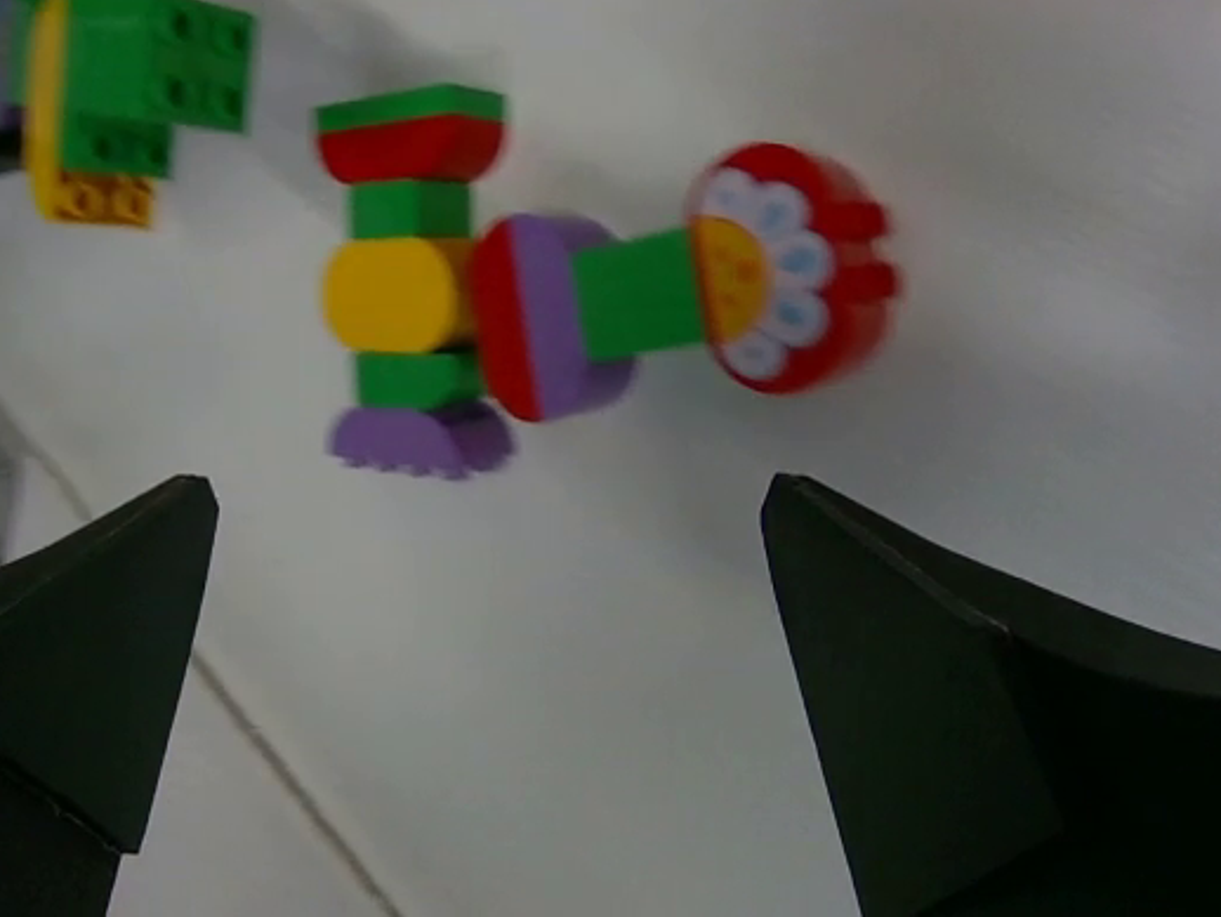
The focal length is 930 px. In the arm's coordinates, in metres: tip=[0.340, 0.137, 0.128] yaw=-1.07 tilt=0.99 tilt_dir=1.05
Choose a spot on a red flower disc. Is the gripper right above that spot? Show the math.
Red flower disc: pixel (790, 269)
Going straight down, the gripper lands at: (801, 414)
Error right in the picture: about 0.009 m
Error up in the picture: about 0.039 m
Picture right, in the arm's axes = (cos(yaw), sin(yaw)) = (cos(-1.07), sin(-1.07)) = (0.480, -0.877)
Picture up, in the arm's axes = (-sin(yaw), cos(yaw)) = (0.877, 0.480)
Move = error right * picture right + error up * picture up = 0.009 * (0.480, -0.877) + 0.039 * (0.877, 0.480) = (0.039, 0.011) m
New position = tip + move = (0.340, 0.137) + (0.039, 0.011) = (0.379, 0.148) m
Distance to move = sqrt(0.039^2 + 0.011^2) = 0.041 m
Lined up (within 0.02 m)? 0.041 >= 0.02, so no
